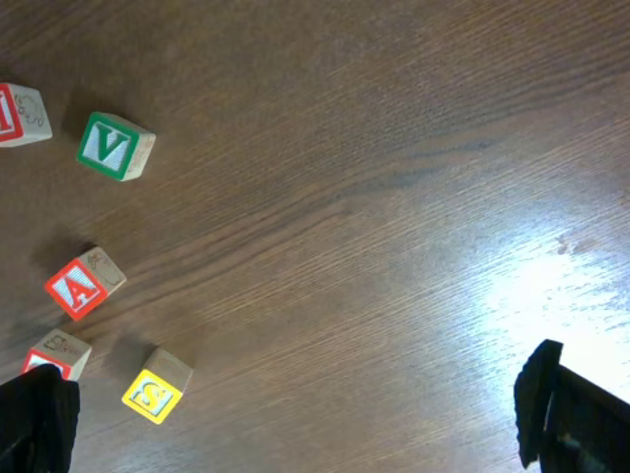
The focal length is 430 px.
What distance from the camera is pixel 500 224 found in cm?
28.5

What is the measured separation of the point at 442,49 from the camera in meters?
0.258

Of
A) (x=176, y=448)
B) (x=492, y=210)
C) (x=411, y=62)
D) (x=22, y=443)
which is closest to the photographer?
(x=22, y=443)

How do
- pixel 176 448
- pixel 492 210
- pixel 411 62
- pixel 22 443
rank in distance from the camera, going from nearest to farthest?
pixel 22 443
pixel 411 62
pixel 492 210
pixel 176 448

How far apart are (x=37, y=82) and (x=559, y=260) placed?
35.2cm

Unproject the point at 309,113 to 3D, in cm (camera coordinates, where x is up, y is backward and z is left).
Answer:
(7.5, -26.2, 0.4)

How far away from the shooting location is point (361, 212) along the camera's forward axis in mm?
278

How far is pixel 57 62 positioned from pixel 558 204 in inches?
12.81

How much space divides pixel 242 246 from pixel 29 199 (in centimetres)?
14.4

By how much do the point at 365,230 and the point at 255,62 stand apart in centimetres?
12.5

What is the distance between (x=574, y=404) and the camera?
8.0 cm

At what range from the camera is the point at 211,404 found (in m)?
0.304

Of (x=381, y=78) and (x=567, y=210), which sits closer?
(x=381, y=78)

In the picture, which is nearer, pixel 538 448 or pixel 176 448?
pixel 538 448

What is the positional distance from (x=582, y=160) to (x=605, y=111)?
3.1 centimetres

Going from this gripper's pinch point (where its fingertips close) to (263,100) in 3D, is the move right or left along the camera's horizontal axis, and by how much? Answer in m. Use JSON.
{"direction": "left", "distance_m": 0.023}

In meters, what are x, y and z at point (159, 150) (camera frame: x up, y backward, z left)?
(0.054, -0.261, 0.098)

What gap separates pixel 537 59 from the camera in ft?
0.863

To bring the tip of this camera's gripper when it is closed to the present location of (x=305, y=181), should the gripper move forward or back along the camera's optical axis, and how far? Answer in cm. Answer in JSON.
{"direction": "forward", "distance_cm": 17.6}

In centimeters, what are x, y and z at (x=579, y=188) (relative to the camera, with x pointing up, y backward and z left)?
(3.0, -28.2, -16.5)

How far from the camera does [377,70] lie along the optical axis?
10.18 inches

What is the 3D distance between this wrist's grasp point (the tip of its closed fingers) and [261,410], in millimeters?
234

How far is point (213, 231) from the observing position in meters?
0.275

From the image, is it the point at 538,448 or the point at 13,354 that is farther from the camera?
the point at 13,354

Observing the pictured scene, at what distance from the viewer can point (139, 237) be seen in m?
0.273

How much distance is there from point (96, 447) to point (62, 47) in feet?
0.928

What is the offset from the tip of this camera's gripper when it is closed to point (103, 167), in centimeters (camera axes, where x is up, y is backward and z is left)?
(7.4, -13.7, 11.1)
